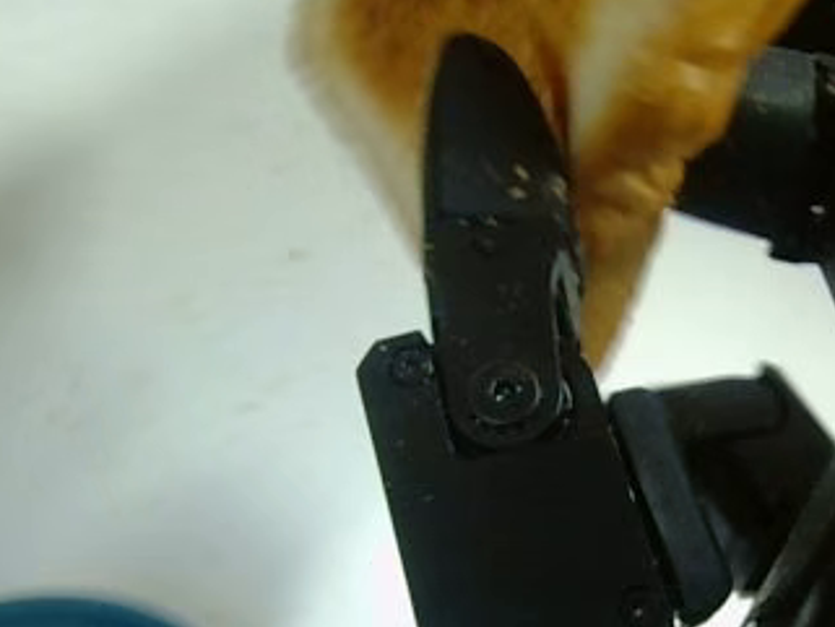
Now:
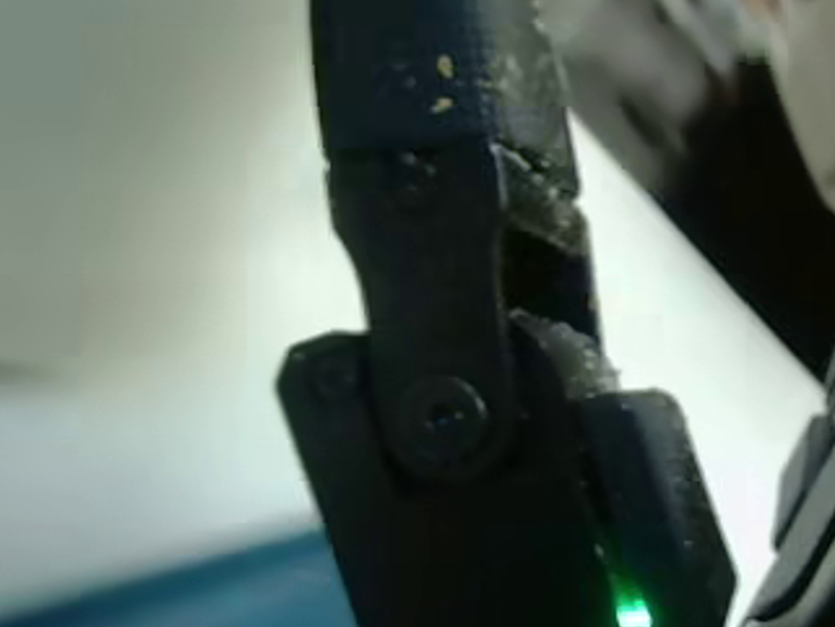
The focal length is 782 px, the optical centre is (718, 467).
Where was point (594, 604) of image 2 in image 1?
moved
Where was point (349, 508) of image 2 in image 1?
on the gripper
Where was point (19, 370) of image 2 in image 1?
out of view
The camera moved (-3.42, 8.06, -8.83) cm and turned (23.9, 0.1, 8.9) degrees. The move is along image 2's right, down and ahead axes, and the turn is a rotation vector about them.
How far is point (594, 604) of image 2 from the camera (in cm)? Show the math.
Same point in image 1: it moved, so can't triangulate
Estimated depth: about 7.3 cm
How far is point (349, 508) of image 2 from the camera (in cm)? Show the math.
Same point in image 1: it moves with the camera, so can't triangulate
Estimated depth: about 7.3 cm
